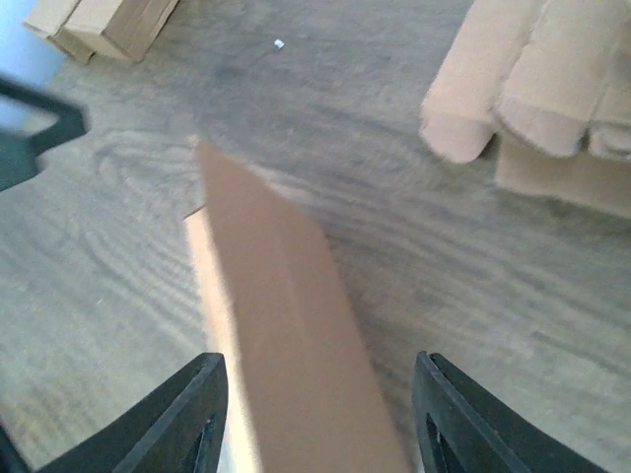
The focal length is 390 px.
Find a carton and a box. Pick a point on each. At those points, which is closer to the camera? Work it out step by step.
Carton: pixel (40, 17), depth ≈ 52.0 cm
Box: pixel (119, 29), depth ≈ 45.3 cm
Comparison: 45.3 < 52.0
Closer: box
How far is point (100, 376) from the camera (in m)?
0.346
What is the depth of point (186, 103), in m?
0.418
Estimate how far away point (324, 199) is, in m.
0.308
